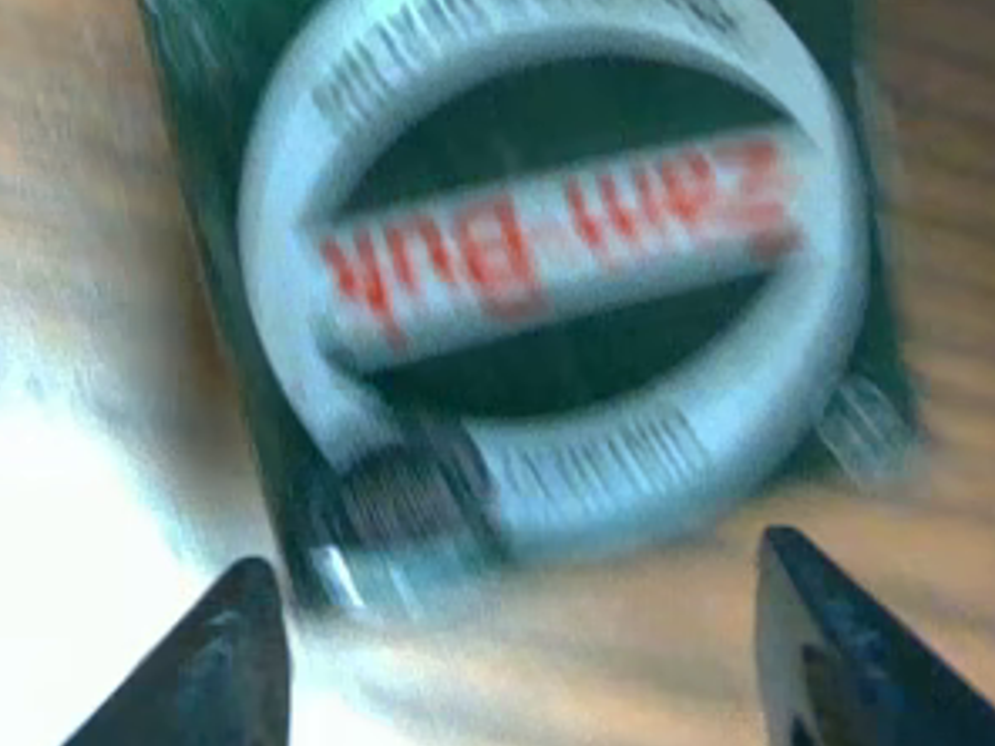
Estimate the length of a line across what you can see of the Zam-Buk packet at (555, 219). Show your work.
Real size ≈ 6.4 cm
Endpoints: (206, 278), (882, 164)
Size in the image = √((882 − 206)² + (278 − 164)²) = 686 px
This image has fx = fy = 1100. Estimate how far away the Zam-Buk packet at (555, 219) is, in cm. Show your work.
Depth = focal length × real size ÷ size in the image = 1100 × 6.4 ÷ 686 = 10.3 cm
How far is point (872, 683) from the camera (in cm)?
6.8
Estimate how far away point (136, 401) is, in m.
0.117
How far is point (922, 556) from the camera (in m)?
0.138
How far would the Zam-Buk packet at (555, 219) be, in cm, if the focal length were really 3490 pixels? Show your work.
Depth = focal length × real size ÷ size in the image = 3490 × 6.4 ÷ 686 = 32.6 cm
